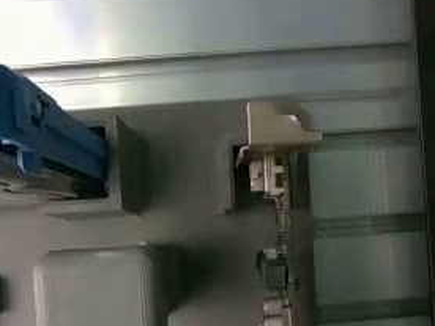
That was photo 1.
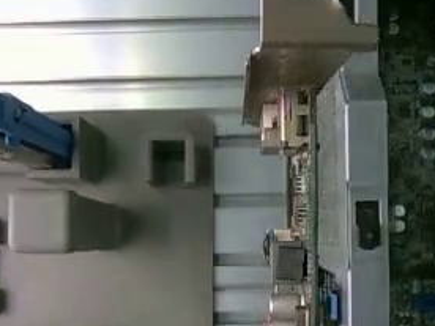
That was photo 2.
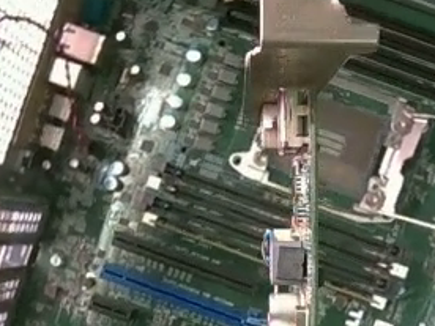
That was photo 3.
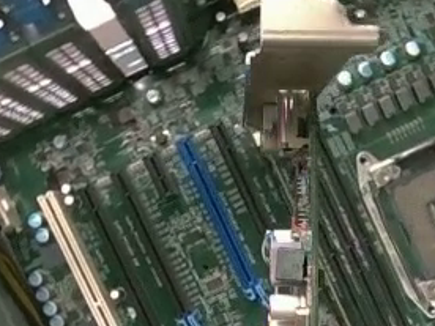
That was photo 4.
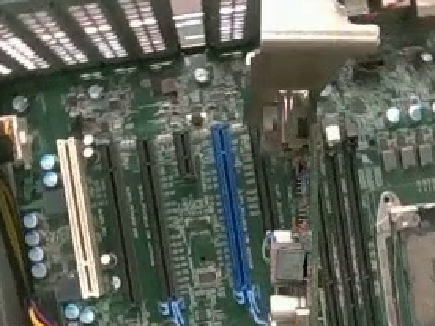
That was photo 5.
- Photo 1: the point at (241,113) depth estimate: 28.3 cm
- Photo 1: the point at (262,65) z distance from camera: 28.8 cm
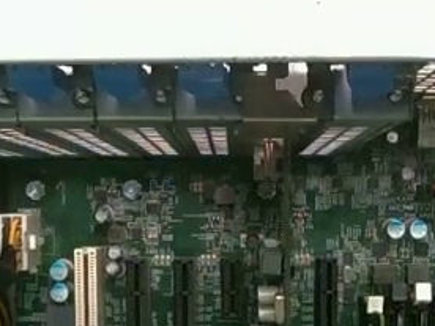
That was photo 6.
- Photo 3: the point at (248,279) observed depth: 35.6 cm
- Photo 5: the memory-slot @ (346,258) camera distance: 33.1 cm
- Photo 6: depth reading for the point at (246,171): 26.8 cm
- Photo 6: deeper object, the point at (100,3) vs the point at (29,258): the point at (29,258)
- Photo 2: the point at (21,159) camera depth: 33.9 cm
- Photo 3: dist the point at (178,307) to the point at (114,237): 5.6 cm
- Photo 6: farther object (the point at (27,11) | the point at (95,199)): the point at (95,199)
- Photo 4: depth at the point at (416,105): 34.5 cm
